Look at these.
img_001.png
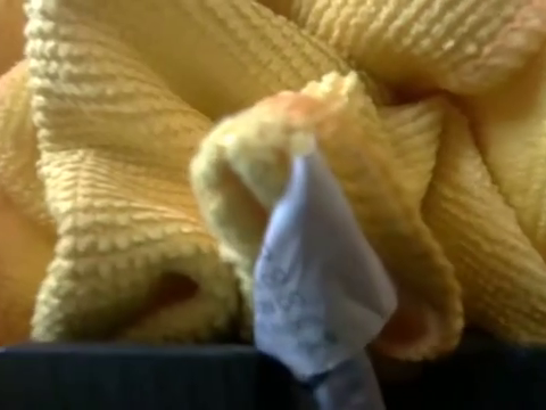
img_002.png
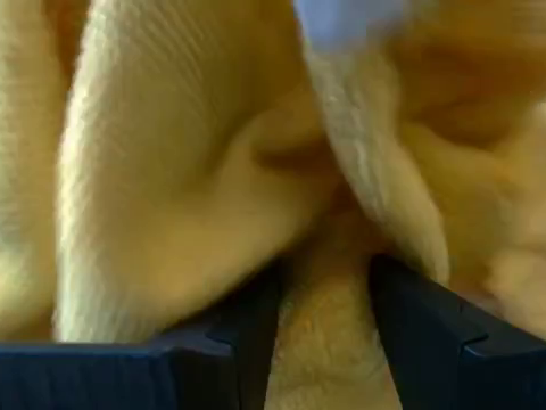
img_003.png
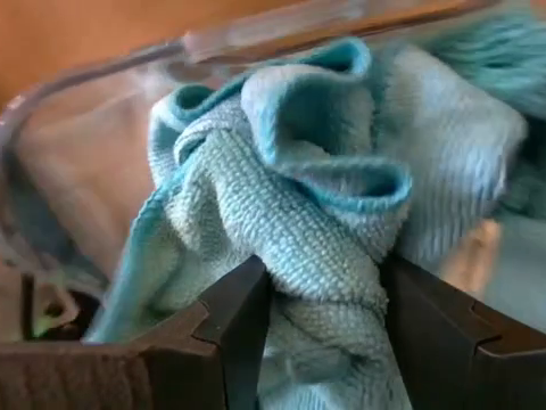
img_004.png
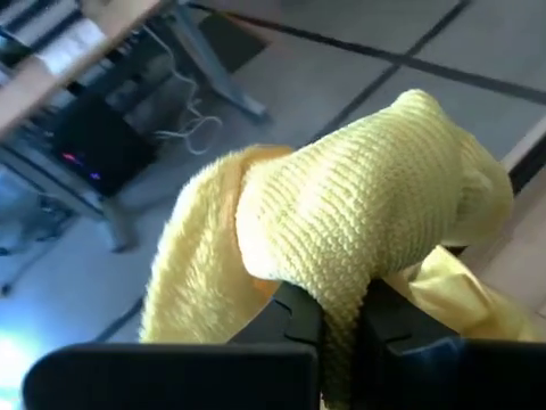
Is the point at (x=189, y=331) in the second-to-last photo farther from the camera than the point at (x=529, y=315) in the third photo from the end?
no
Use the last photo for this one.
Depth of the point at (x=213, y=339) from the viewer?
about 11.5 centimeters
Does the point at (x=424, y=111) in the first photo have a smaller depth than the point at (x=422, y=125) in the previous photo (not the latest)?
yes
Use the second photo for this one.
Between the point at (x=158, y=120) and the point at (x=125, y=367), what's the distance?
about 5.2 centimeters
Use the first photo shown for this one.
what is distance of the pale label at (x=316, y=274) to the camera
about 5.5 centimeters
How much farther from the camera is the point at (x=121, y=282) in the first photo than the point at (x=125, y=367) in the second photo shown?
3.6 centimeters
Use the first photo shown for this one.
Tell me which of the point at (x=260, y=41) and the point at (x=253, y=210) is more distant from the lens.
the point at (x=260, y=41)
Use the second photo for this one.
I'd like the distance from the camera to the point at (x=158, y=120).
about 7.6 centimeters
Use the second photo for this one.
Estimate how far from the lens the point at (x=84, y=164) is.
about 7.1 centimeters
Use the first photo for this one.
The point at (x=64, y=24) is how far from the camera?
about 8.0 centimeters
